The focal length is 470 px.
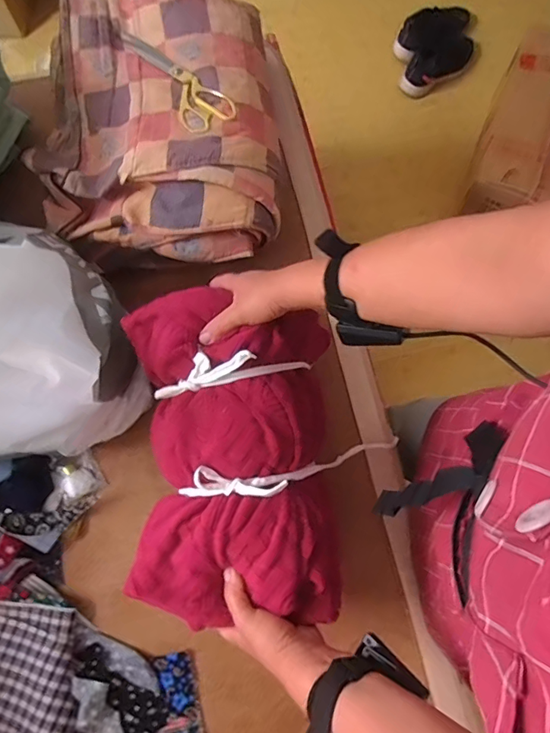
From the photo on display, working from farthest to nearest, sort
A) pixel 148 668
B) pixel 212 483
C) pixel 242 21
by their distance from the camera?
pixel 242 21 > pixel 148 668 > pixel 212 483

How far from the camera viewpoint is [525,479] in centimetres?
23.5

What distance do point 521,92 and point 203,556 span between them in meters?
1.241

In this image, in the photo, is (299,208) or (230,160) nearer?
(230,160)

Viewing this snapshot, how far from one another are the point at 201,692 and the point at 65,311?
1.695 feet

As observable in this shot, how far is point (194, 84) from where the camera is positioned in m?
0.677

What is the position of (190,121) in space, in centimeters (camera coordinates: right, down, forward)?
(-11.7, -34.1, 65.6)

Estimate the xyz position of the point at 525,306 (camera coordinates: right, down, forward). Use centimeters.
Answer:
(15.3, -3.7, 28.9)

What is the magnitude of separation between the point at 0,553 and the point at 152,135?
589mm

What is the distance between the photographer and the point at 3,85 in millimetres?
719

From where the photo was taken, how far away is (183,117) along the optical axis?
0.660 metres

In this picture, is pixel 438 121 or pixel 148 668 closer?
pixel 148 668

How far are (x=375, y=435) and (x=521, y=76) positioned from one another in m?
0.991

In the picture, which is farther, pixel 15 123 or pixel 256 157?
pixel 15 123

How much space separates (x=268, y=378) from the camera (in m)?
0.524

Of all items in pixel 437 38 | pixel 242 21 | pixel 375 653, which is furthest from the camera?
pixel 437 38

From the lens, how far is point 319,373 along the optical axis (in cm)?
64.2

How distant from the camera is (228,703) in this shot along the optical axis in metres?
0.619

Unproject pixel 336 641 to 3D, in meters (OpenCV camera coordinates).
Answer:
(0.083, 0.371, 0.635)

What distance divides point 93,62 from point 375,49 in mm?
1098

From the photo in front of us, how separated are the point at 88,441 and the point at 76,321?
159mm

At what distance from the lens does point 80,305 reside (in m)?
0.569

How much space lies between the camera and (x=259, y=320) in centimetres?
50.9
